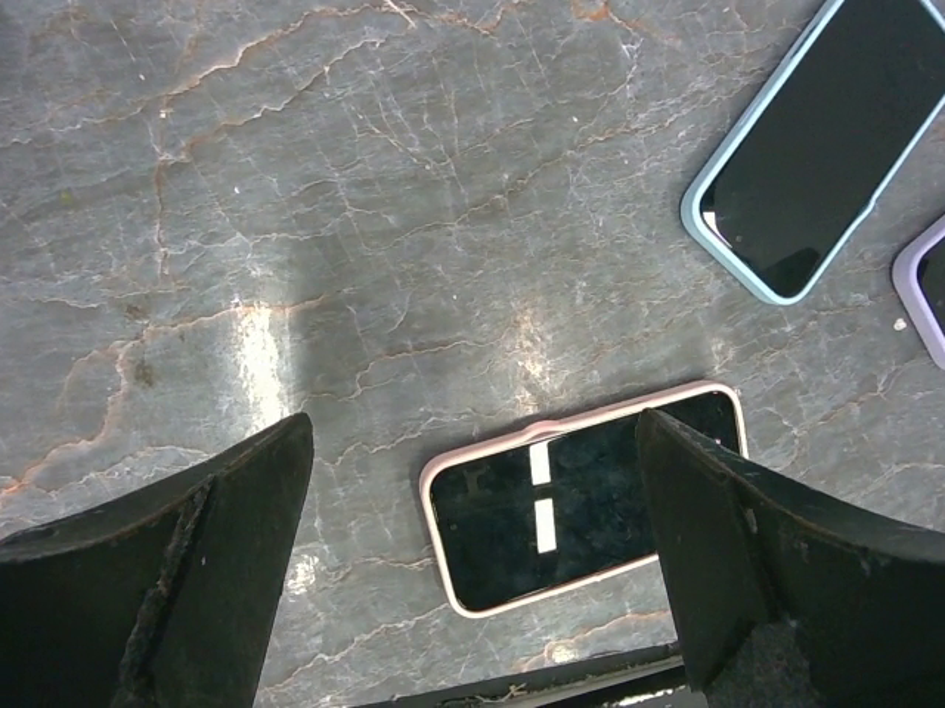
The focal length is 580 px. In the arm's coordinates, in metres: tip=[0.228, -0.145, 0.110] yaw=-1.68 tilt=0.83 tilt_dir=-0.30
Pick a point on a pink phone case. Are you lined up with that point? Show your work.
Pink phone case: at (539, 431)
Where the gripper would land if it went straight down: (429, 383)
Offset right in the picture ≈ 0.047 m
Offset up in the picture ≈ -0.021 m
Picture right, in the arm's axes = (cos(yaw), sin(yaw)) = (cos(-1.68), sin(-1.68)) = (-0.109, -0.994)
Picture up, in the arm's axes = (-sin(yaw), cos(yaw)) = (0.994, -0.109)
Move = offset right × picture right + offset up × picture up = 0.047 × (-0.109, -0.994) + (-0.021) × (0.994, -0.109) = (-0.026, -0.044) m
New position = tip + move = (0.228, -0.145) + (-0.026, -0.044) = (0.202, -0.189) m
Distance to move = √((-0.026)² + (-0.044)²) = 0.051 m
Lined up (within 0.02 m)? 0.051 ≥ 0.02, so no
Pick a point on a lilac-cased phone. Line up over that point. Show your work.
Lilac-cased phone: at (907, 261)
Where the gripper would land if it went straight down: (429, 383)
Offset right in the picture ≈ 0.233 m
Offset up in the picture ≈ 0.055 m
Picture right, in the arm's axes = (cos(yaw), sin(yaw)) = (cos(-1.68), sin(-1.68)) = (-0.109, -0.994)
Picture up, in the arm's axes = (-sin(yaw), cos(yaw)) = (0.994, -0.109)
Move = offset right × picture right + offset up × picture up = 0.233 × (-0.109, -0.994) + 0.055 × (0.994, -0.109) = (0.029, -0.238) m
New position = tip + move = (0.228, -0.145) + (0.029, -0.238) = (0.257, -0.383) m
Distance to move = √(0.029² + (-0.238)²) = 0.240 m
Lined up already (within 0.02 m)? 0.240 ≥ 0.02, so no
